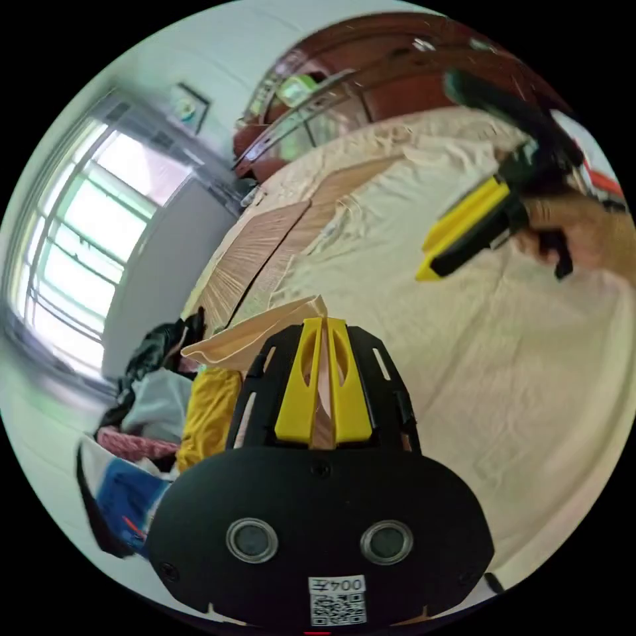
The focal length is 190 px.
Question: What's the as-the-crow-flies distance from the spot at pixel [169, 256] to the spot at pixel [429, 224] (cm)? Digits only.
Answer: 287.2

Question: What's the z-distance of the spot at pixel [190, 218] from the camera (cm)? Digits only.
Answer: 191.3

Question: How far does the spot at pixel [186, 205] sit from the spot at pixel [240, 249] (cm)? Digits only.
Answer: 187.7

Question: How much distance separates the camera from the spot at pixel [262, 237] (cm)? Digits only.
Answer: 89.7

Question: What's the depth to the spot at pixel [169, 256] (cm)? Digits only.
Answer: 191.6

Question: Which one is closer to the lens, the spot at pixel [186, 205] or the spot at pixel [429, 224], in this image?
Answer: spot at pixel [429, 224]

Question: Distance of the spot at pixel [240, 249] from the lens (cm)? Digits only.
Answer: 107.0

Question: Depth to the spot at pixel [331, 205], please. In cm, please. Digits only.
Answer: 62.2

